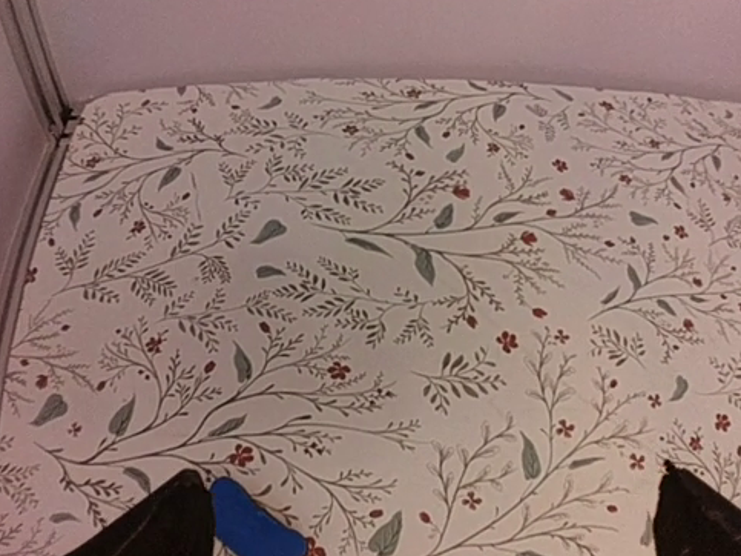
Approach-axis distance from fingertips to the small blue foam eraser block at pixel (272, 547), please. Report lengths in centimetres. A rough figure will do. Approximately 10 centimetres
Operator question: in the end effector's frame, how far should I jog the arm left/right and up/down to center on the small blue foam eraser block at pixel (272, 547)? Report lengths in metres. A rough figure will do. 0.09 metres left, then 0.19 metres down
